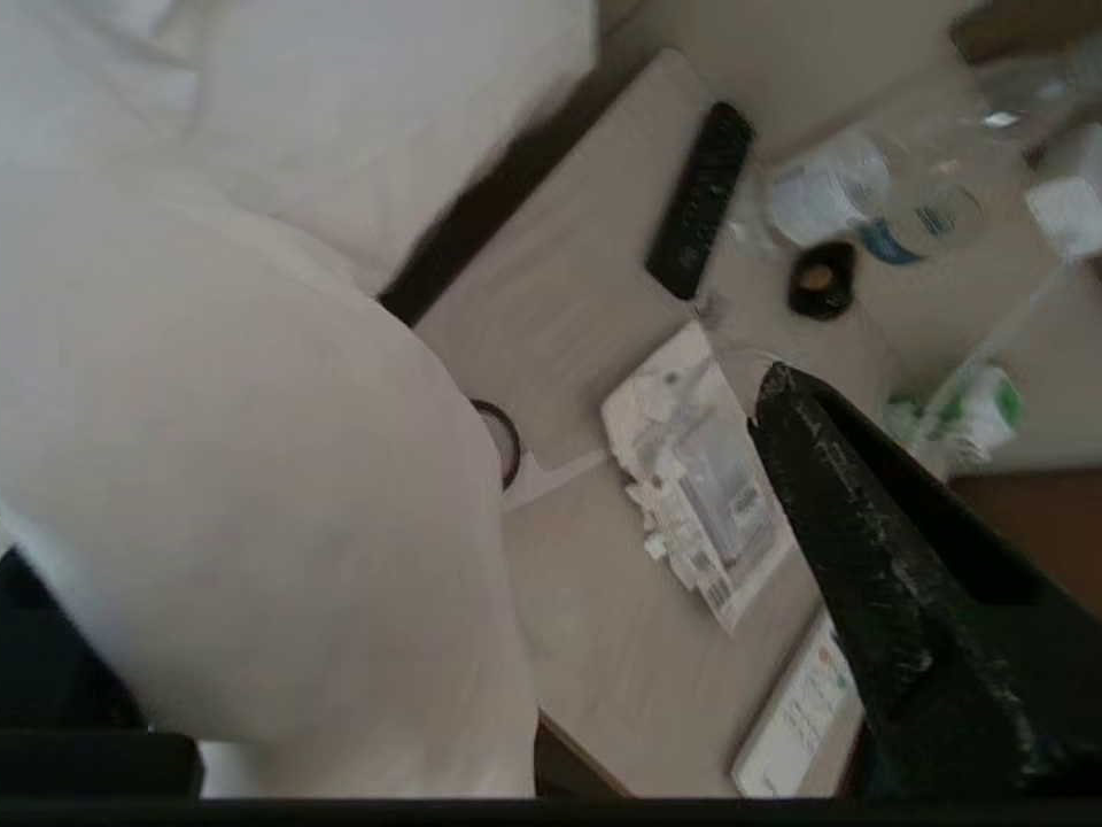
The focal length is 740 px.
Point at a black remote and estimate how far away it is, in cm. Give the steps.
Pixel: (700, 201)
Edge pixels: (676, 190), (728, 210)
Apparent size = √((728 - 676)² + (210 - 190)²) = 56 px
Physical size ≈ 4.3 cm
Distance from the camera = focal length · physical size / apparent size = 740 · 4.3 / 56 = 56.8 cm
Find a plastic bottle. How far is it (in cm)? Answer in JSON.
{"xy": [866, 185], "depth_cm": 49.5}
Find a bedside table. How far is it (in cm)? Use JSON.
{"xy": [579, 288], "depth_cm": 48.3}
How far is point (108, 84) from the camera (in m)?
0.260
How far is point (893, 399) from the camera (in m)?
0.651
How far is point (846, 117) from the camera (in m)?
0.540
